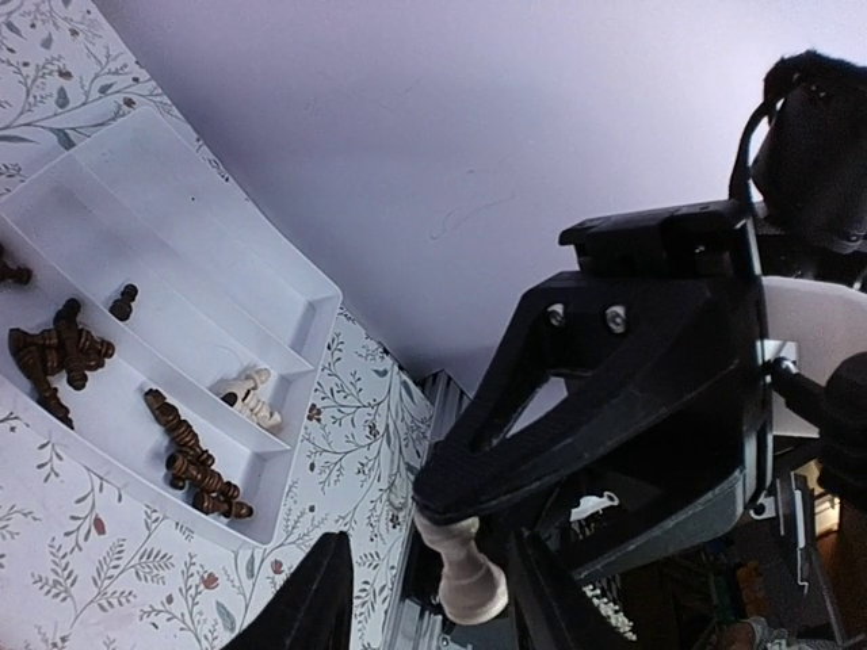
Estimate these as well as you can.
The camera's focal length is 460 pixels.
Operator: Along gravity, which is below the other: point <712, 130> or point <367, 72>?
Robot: Point <367, 72>.
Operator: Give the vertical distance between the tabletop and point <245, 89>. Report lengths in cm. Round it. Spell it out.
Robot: Five centimetres.
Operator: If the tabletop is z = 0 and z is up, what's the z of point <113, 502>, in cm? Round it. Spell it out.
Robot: Zero centimetres.
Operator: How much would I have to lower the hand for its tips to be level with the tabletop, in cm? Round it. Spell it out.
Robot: Twenty-two centimetres.
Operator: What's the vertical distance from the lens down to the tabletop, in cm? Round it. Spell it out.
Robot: Twenty-nine centimetres.
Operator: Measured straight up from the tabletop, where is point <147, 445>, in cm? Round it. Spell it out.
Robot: Zero centimetres.
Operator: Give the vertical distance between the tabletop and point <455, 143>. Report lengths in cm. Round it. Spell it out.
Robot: Nineteen centimetres.
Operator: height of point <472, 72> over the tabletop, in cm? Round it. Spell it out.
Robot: Twenty-five centimetres.
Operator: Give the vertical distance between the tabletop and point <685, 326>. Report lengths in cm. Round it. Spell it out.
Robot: Twenty-nine centimetres.
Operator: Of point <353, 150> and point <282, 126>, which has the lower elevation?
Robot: Point <282, 126>.
